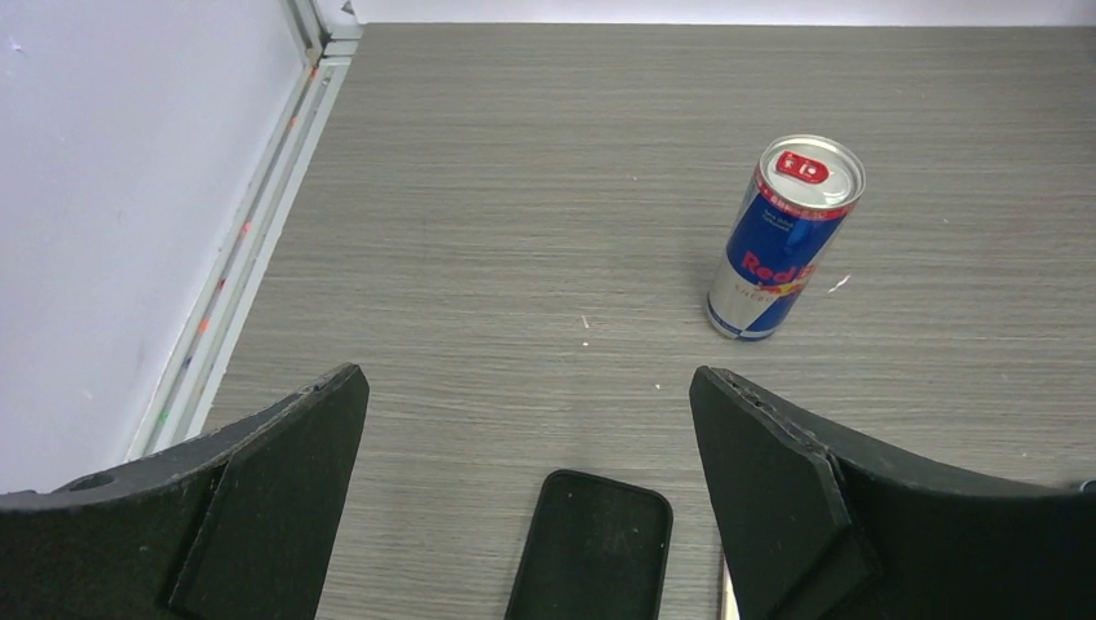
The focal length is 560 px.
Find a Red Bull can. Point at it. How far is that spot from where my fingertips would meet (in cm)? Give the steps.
Where the fingertips would meet: pixel (535, 380), depth ≈ 14.9 cm
Red Bull can: pixel (783, 239), depth ≈ 28.7 cm
Forward = object depth - fingertip depth = 28.7 - 14.9 = 13.8 cm
Right of the fingertips ≈ 12.5 cm
Down from the fingertips ≈ -5.6 cm
Distance = sqrt(forward^2 + right^2 + down^2) = sqrt(13.8^2 + 12.5^2 + (-5.6)^2) = 19.4 cm
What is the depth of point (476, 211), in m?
0.449
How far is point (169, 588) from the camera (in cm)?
6.9
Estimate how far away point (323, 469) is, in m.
0.118
